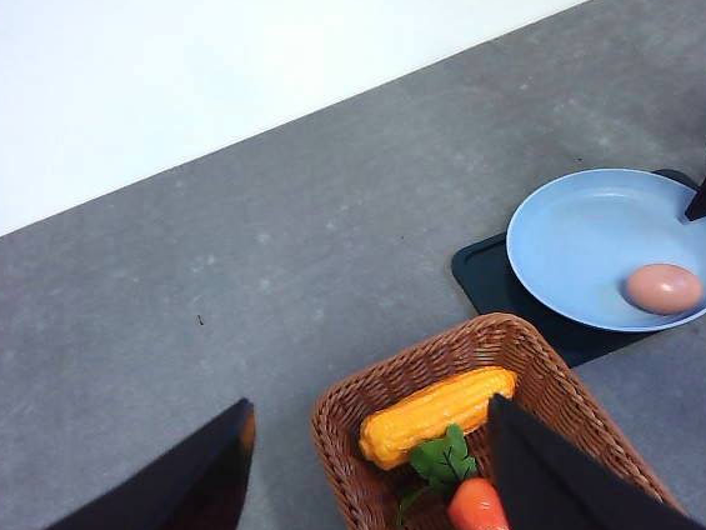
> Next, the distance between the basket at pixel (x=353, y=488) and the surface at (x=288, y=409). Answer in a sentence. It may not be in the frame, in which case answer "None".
The distance from the basket at pixel (x=353, y=488) to the surface at (x=288, y=409) is 5.6 inches.
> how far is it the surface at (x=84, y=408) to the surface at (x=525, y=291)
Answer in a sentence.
The 3D distance between the surface at (x=84, y=408) and the surface at (x=525, y=291) comes to 18.0 inches.
